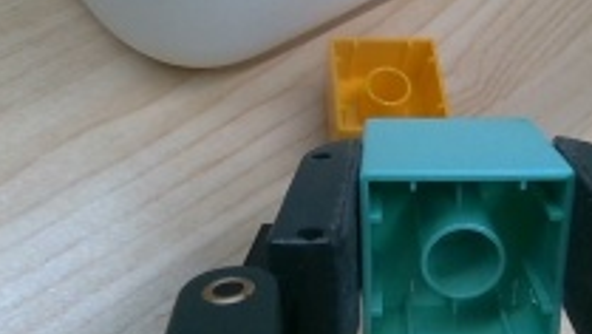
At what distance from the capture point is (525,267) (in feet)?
0.319

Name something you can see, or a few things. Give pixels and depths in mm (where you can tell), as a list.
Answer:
- teal block [457,239]
- orange block [389,80]: 175 mm

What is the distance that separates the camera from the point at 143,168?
18.1 cm

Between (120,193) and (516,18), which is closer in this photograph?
(120,193)

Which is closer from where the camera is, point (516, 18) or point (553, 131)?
point (553, 131)

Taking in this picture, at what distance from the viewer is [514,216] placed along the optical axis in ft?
0.315

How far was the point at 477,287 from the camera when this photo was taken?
9.1 centimetres

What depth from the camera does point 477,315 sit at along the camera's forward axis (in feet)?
0.314

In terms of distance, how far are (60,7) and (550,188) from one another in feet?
0.558

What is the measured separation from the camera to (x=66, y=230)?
17.2 centimetres

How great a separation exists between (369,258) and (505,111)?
0.404 feet

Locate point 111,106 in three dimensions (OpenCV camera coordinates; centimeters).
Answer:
(-5.2, -1.8, 19.0)

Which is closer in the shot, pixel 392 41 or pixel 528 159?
pixel 528 159

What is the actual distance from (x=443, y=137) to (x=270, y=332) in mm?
54

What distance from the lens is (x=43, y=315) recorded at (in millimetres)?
162

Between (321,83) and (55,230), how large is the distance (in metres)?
0.086

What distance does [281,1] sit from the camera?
17.1 centimetres

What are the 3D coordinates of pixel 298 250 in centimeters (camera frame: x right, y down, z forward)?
(0.1, 1.0, 7.6)
